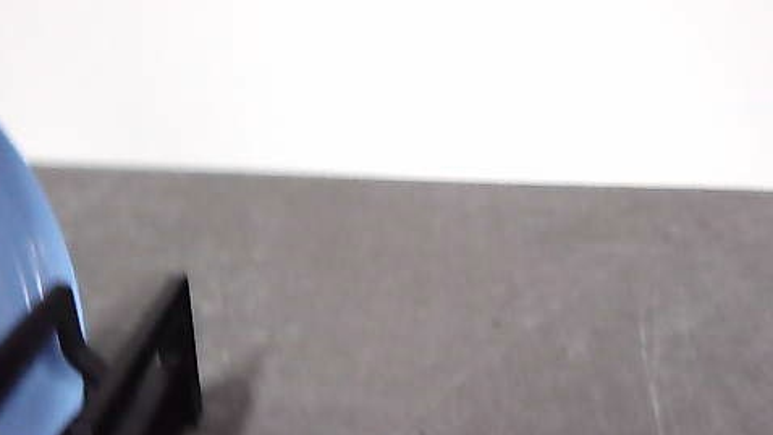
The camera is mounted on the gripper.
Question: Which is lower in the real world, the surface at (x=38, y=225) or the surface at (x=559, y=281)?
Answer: the surface at (x=559, y=281)

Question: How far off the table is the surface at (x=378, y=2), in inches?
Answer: 6 inches

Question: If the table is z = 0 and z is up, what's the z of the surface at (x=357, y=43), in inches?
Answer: 5 inches

